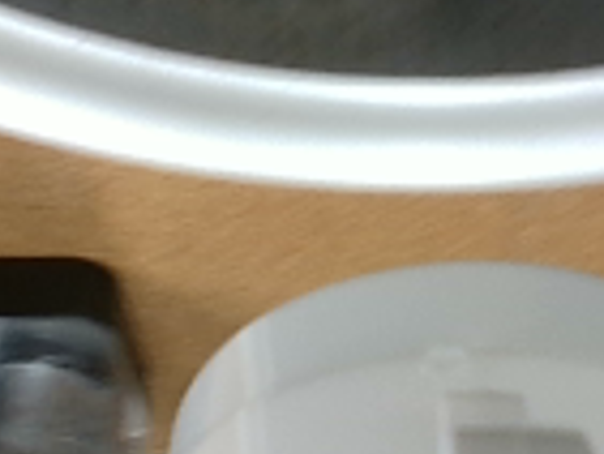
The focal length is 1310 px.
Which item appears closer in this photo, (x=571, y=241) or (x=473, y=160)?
(x=473, y=160)

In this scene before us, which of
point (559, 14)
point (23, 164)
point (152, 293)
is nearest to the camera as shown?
point (559, 14)

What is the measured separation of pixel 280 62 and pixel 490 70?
0.033m

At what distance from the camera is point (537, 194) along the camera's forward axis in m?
0.532

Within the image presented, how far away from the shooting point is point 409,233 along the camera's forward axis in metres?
0.558

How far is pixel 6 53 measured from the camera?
19.7 centimetres

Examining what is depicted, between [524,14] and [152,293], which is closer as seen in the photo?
[524,14]

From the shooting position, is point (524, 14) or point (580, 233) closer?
point (524, 14)

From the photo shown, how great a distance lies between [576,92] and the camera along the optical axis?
0.204 metres

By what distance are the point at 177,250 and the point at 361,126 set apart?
37.4cm

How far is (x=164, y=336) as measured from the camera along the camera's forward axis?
2.082ft

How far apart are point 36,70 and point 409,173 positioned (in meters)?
0.058

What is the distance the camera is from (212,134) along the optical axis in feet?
0.666

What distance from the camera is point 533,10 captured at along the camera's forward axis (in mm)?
194

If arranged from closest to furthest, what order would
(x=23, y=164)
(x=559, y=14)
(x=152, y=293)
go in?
(x=559, y=14) → (x=23, y=164) → (x=152, y=293)

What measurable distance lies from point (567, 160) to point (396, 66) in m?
0.031

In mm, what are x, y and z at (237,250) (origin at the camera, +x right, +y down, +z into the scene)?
(-28, 10, 572)

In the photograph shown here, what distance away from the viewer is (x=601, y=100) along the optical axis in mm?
203

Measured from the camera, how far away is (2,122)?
0.200m

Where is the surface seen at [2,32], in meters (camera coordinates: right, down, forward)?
(-0.044, -0.028, 0.197)

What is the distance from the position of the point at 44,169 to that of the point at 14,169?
1.2 cm

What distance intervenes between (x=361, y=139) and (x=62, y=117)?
0.149ft

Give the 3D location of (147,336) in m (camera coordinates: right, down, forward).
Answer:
(-0.074, 0.053, 0.635)
